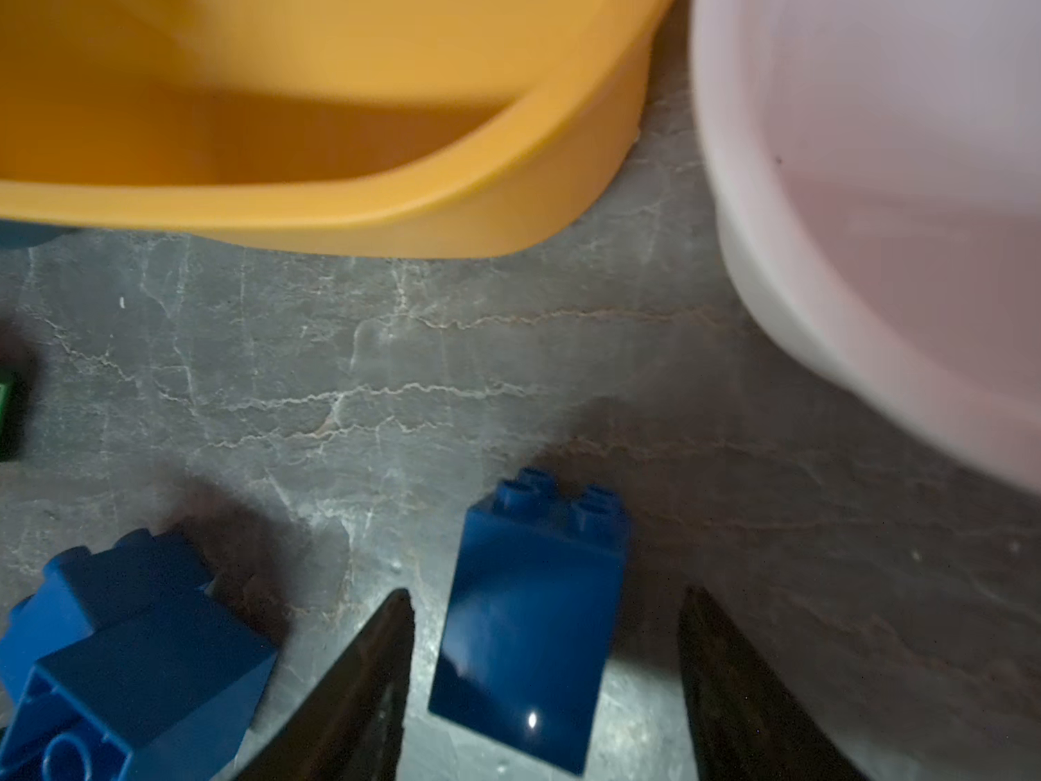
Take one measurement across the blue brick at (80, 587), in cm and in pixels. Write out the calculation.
Actual size ≈ 2.3 cm
Opposite edges: (60, 553), (105, 628)
Size in pixels = √((105 - 60)² + (628 - 553)²) = 87 px
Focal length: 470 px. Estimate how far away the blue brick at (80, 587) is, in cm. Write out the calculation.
Distance from the camera = focal length · actual size / size in pixels = 470 · 2.3 / 87 = 12.4 cm
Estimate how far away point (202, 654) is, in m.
0.122
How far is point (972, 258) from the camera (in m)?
0.099
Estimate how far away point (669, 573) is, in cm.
11.3
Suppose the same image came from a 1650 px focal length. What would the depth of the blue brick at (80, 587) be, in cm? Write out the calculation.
Distance from the camera = focal length · actual size / size in pixels = 1650 · 2.3 / 87 = 43.6 cm
